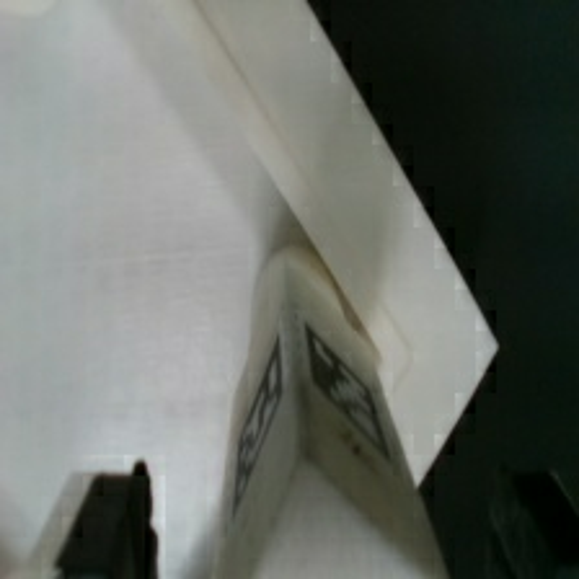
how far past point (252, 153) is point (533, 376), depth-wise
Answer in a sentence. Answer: How much farther point (533, 376) is than point (252, 153) from the camera: 0.9in.
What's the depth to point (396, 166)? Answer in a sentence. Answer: From the lens, point (396, 166) is about 4.8in away.
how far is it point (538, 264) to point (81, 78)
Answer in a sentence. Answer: Taking depth into account, point (538, 264) and point (81, 78) are 6.7in apart.
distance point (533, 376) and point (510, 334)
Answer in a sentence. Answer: The straight-line distance between point (533, 376) and point (510, 334) is 0.6in.
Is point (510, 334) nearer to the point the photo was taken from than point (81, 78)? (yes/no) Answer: No
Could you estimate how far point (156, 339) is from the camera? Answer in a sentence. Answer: The photo places point (156, 339) at a depth of 6.0in.
